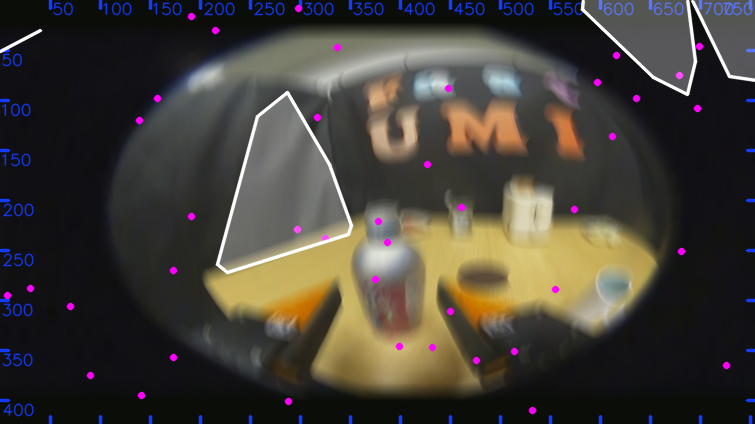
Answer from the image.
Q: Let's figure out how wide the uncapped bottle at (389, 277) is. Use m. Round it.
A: 0.07
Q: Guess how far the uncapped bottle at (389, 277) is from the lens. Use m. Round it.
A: 0.16
